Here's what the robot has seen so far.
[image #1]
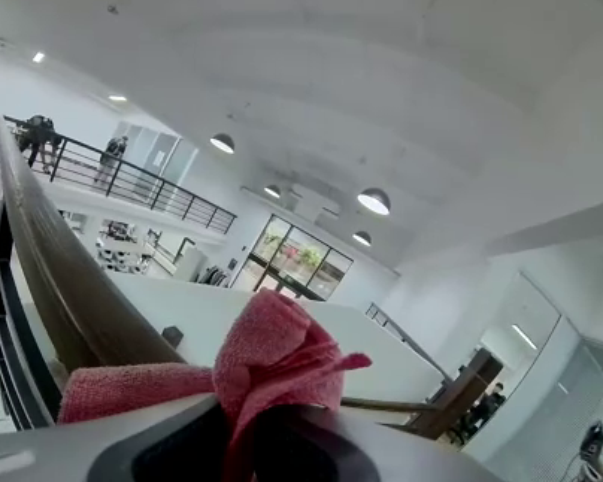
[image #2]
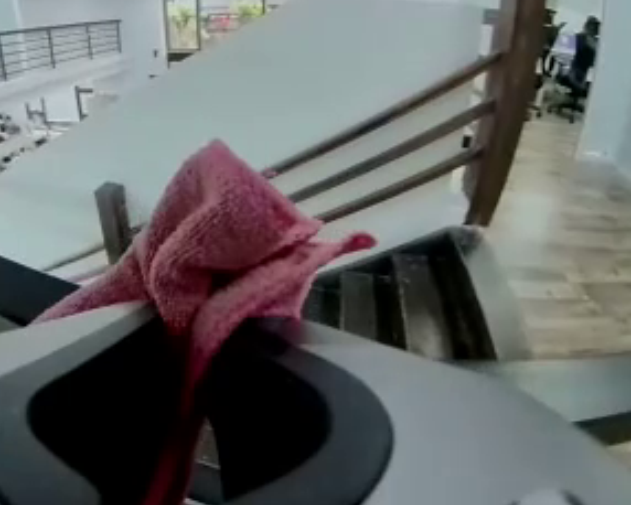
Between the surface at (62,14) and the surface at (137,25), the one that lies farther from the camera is the surface at (137,25).
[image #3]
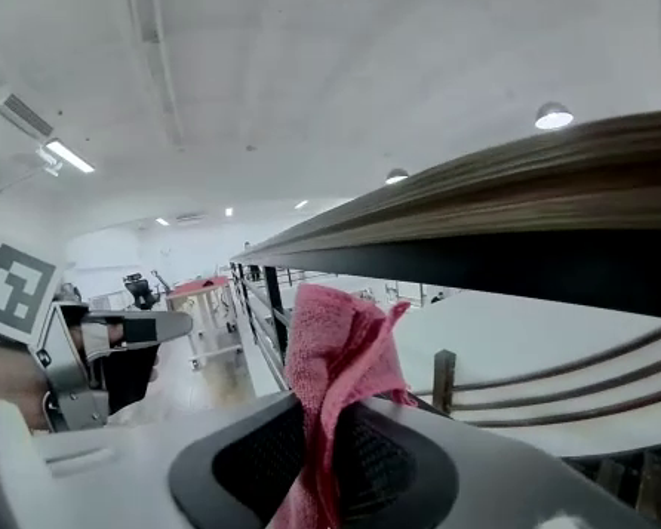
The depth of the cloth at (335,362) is 0.10 metres.
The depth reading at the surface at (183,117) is 2.82 metres.
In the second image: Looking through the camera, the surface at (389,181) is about 1.52 metres away.
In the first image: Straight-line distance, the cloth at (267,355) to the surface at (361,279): 6.74 metres.
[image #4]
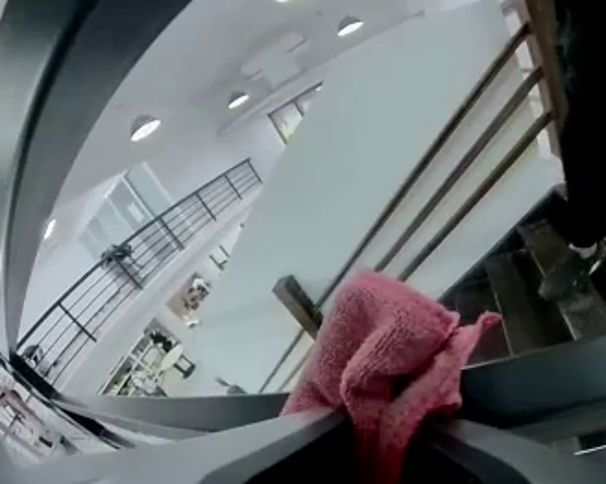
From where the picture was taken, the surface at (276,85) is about 5.30 metres away.
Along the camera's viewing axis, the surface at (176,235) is 5.65 metres out.
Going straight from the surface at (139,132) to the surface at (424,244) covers 4.10 metres.
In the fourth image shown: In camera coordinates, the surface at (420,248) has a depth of 1.50 metres.
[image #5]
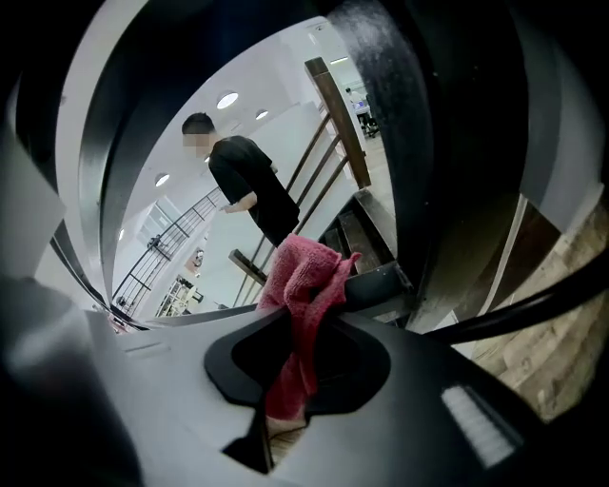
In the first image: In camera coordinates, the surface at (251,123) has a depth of 4.65 metres.
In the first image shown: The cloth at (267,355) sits 0.09 metres from the camera.
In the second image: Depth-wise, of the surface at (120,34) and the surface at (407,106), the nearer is the surface at (407,106).
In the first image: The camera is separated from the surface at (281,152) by 5.46 metres.
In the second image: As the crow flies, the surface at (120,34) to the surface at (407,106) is 7.29 metres.
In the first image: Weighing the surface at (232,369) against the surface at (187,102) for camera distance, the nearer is the surface at (232,369).
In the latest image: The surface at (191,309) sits 5.56 metres from the camera.
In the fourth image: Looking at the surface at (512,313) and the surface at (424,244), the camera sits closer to the surface at (512,313).
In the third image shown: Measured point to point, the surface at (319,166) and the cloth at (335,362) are 5.10 metres apart.
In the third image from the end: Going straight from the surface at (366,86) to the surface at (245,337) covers 3.84 metres.
